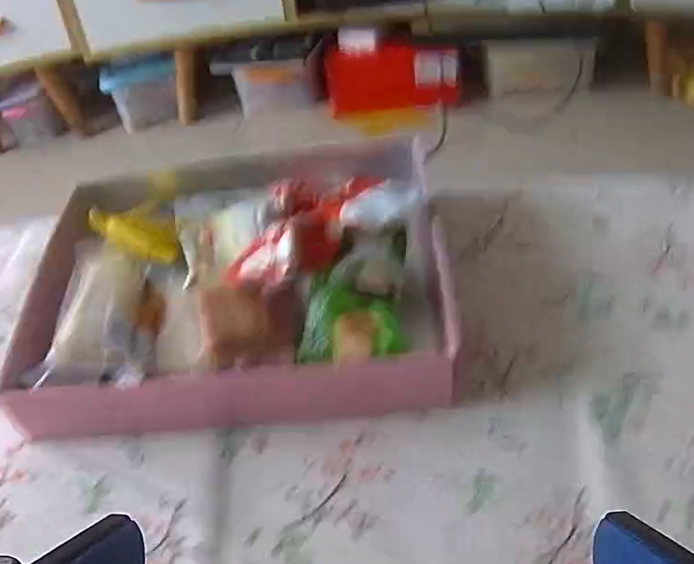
<question>Is the spot at pixel (156, 159) further back in the scene than the spot at pixel (491, 360)?
1) Yes
2) No</question>
<answer>1) Yes</answer>
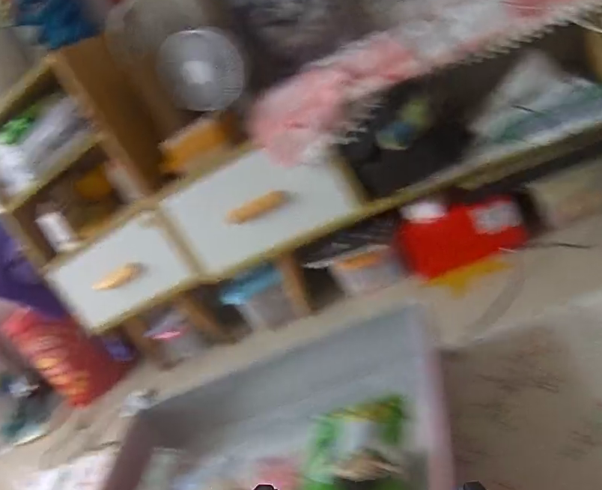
<question>Is the spot at pixel (151, 242) further back in the scene than the spot at pixel (151, 466)?
1) Yes
2) No</question>
<answer>1) Yes</answer>
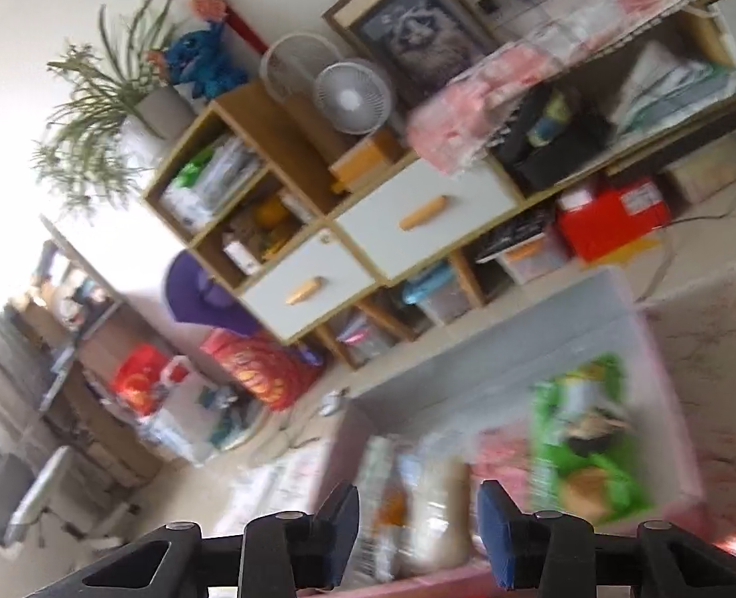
<question>Is the spot at pixel (317, 574) further back in the scene than the spot at pixel (261, 403)?
1) Yes
2) No</question>
<answer>2) No</answer>
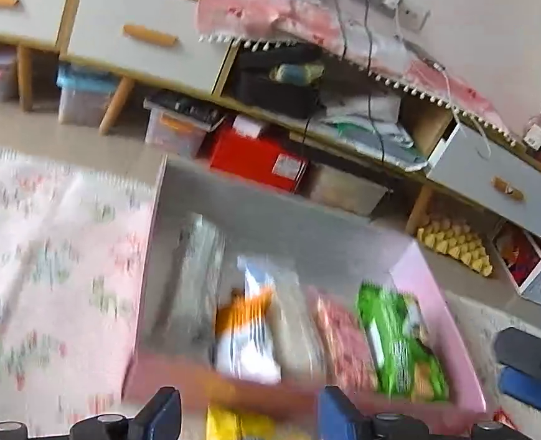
<question>Is the spot at pixel (527, 194) further back in the scene than the spot at pixel (444, 213)?
1) No
2) Yes</question>
<answer>1) No</answer>
